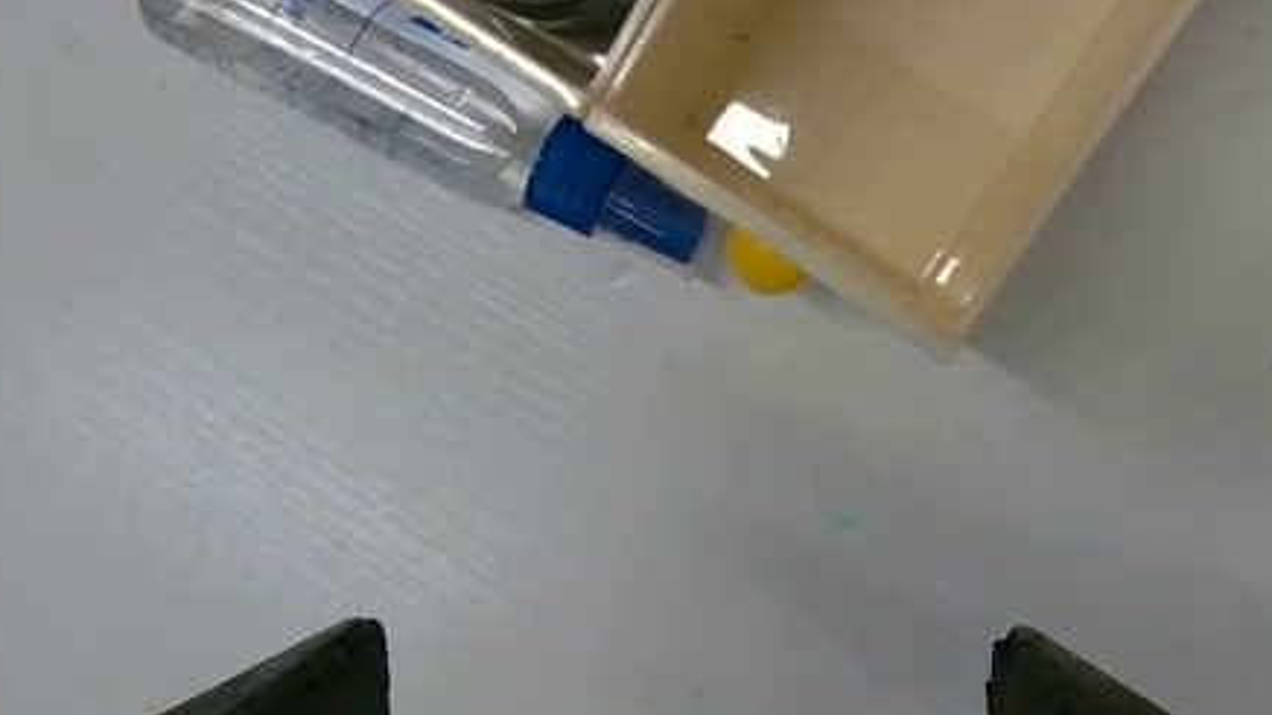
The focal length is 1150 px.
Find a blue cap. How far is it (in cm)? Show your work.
Pixel: (582, 188)
Edge pixels: (537, 157), (701, 240)
Apparent size = √((701 - 537)² + (240 - 157)²) = 184 px
True size ≈ 3.8 cm
Depth = focal length × true size / apparent size = 1150 × 3.8 / 184 = 23.8 cm
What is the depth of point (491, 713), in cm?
30.1
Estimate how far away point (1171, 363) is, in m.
0.263
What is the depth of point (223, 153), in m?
0.270
